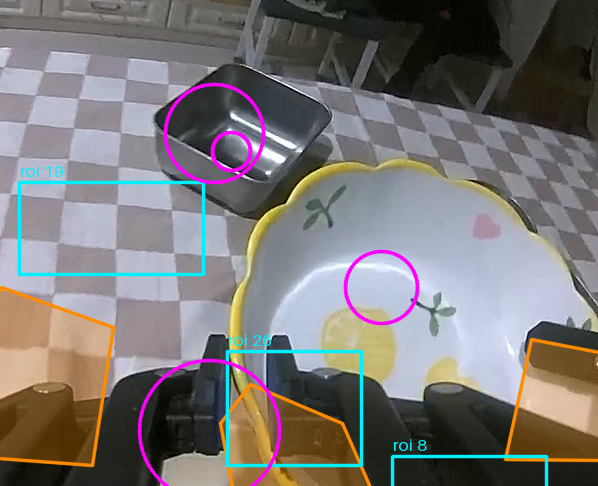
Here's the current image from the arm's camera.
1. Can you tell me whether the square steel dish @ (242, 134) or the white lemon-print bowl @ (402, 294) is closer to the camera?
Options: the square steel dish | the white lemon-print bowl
the white lemon-print bowl
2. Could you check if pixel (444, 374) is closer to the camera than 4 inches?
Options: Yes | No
No
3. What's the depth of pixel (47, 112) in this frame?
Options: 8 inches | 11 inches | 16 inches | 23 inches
16 inches
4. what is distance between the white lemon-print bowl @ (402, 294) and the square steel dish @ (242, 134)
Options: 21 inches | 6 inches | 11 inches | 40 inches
11 inches
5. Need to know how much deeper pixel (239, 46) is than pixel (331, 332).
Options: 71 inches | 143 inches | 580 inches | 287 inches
71 inches
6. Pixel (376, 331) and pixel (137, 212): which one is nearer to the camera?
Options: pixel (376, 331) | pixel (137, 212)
pixel (376, 331)
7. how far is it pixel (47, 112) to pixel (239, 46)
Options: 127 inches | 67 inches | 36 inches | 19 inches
67 inches
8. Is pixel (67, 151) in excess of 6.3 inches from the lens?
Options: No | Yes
Yes
